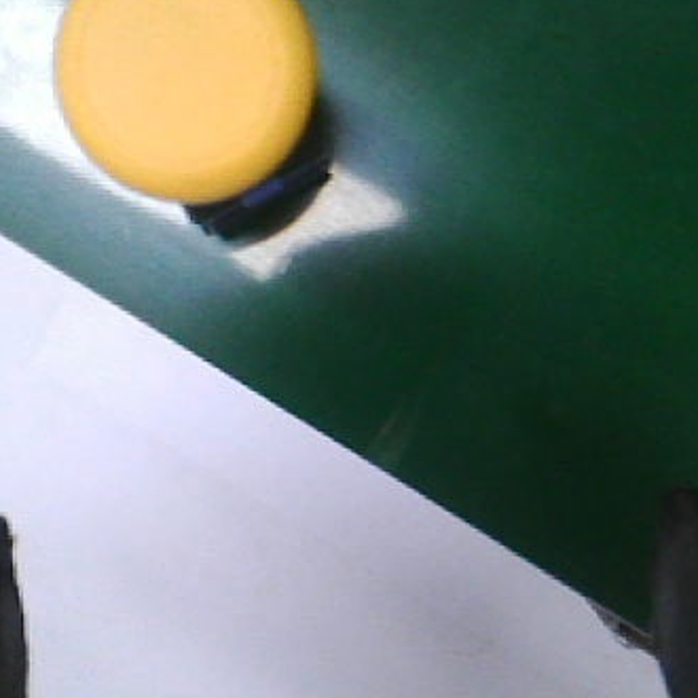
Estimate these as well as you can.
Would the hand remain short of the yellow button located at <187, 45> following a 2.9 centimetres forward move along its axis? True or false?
true
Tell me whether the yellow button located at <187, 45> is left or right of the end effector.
left
